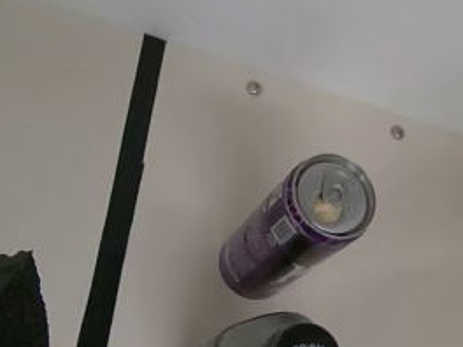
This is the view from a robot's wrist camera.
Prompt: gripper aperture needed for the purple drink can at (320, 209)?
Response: 54 millimeters

